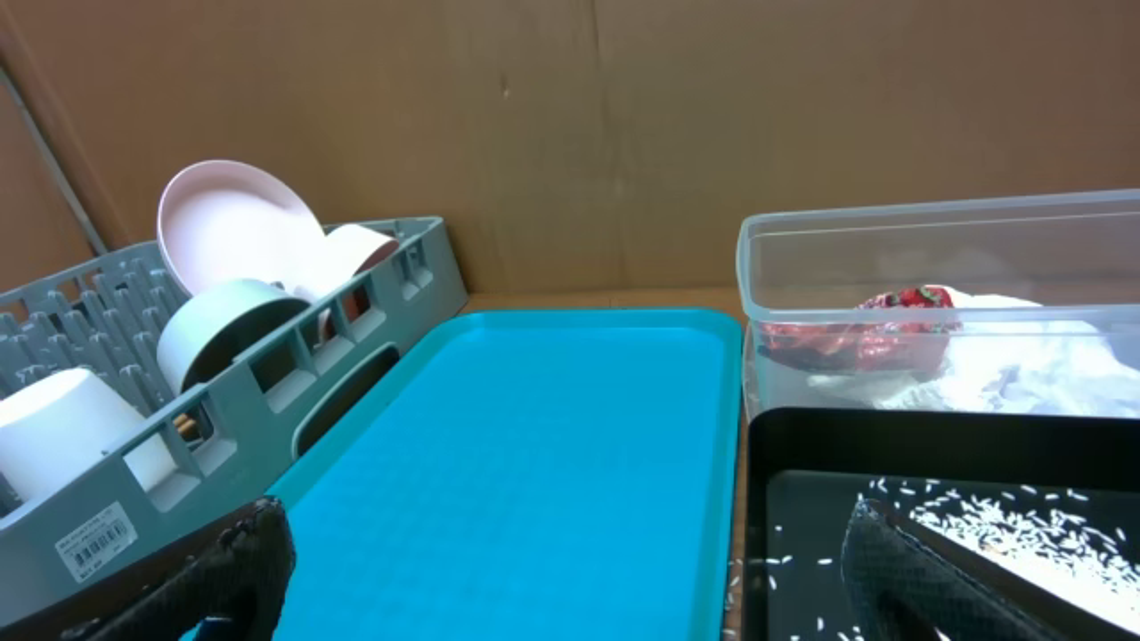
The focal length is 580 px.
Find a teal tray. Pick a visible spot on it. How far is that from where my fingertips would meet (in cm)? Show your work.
Where the fingertips would meet: pixel (563, 530), depth ≈ 9.5 cm
Teal tray: pixel (508, 497), depth ≈ 37.2 cm
Forward = object depth − fingertip depth = 37.2 − 9.5 = 27.7 cm
Right of the fingertips ≈ -3.6 cm
Down from the fingertips ≈ 8.1 cm
Distance = √(forward² + right² + down²) = √(27.7² + (-3.6)² + 8.1²) = 29.1 cm
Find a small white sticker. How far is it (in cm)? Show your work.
Position in the image: (104, 535)
Edges: (85, 524), (109, 559)
Span in pixels = √((109 − 85)² + (559 − 524)²) = 42 px
True span ≈ 2.3 cm
Distance from the camera = focal length × true span ÷ span in pixels = 580 × 2.3 ÷ 42 = 31.8 cm
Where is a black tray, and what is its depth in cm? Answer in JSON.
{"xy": [822, 451], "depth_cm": 34.5}
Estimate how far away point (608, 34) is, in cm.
53.4
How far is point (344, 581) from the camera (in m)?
0.329
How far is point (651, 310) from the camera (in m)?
0.547
